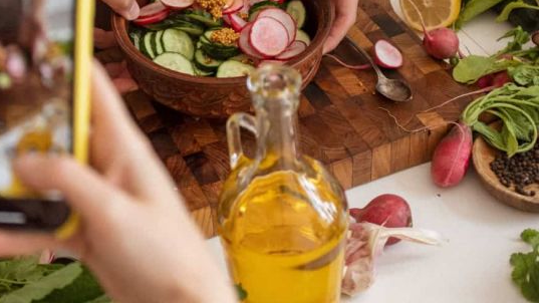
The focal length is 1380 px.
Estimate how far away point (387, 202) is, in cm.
123.9
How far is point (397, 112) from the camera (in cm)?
133.1
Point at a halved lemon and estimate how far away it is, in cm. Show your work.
Location: (430, 1)
Edges: (398, 0), (460, 1)
Apparent size = sqrt((460 - 398)^2 + (1 - 0)^2) = 62 px
Physical size: about 6.4 cm
Distance = focal length * physical size / apparent size = 1380 * 6.4 / 62 = 142.5 cm
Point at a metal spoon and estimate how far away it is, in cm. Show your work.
Location: (384, 81)
Edges: (345, 37), (406, 100)
Apparent size = sqrt((406 - 345)^2 + (100 - 37)^2) = 88 px
Physical size: about 8.6 cm
Distance = focal length * physical size / apparent size = 1380 * 8.6 / 88 = 134.9 cm
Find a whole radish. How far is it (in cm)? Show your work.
Location: (452, 157)
Edges: (441, 186), (465, 123)
Apparent size = sqrt((465 - 441)^2 + (186 - 123)^2) = 67 px
Physical size: about 6.2 cm
Distance = focal length * physical size / apparent size = 1380 * 6.2 / 67 = 127.7 cm
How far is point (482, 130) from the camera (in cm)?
129.0
